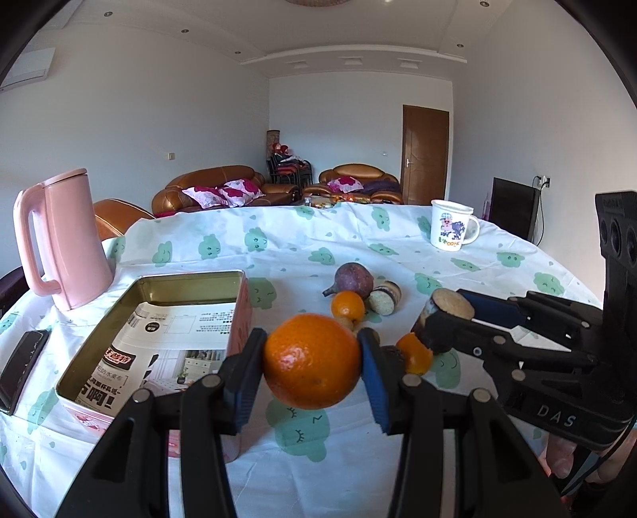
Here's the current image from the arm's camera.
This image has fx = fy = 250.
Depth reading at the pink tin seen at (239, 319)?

204mm

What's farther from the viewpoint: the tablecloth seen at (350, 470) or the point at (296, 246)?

the point at (296, 246)

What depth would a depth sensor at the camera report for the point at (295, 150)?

4318mm

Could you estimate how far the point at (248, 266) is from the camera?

383mm

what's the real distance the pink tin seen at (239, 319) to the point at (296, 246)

280mm

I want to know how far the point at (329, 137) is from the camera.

4026mm

